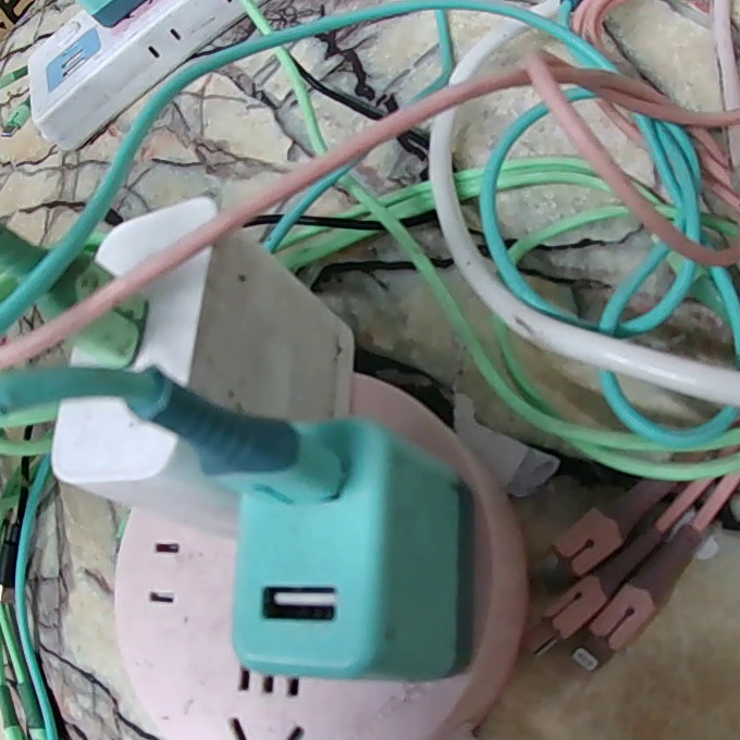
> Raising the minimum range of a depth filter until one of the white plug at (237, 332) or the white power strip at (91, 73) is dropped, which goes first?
the white plug
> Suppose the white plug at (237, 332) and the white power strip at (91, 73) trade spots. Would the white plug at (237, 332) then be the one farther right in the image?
no
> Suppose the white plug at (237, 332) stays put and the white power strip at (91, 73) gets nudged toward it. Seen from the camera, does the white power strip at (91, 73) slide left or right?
right
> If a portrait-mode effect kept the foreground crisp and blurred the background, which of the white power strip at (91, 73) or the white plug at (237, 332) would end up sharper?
the white plug
